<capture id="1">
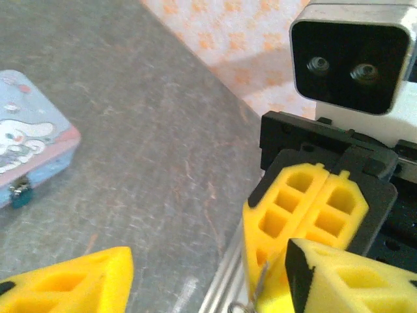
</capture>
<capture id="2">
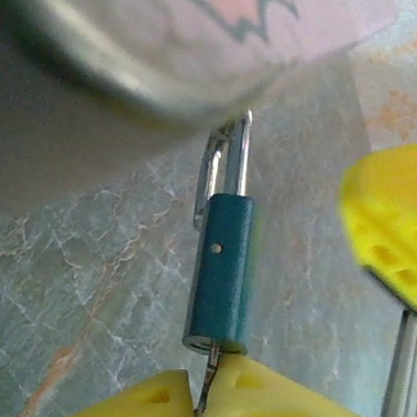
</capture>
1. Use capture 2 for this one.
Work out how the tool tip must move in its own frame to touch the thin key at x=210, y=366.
Right 0.002 m, up 0.006 m, back 0.002 m.
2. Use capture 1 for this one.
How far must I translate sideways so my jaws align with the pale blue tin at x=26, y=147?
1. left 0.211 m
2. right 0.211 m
1
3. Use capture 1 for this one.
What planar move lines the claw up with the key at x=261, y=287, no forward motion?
Right 0.020 m, down 0.013 m.
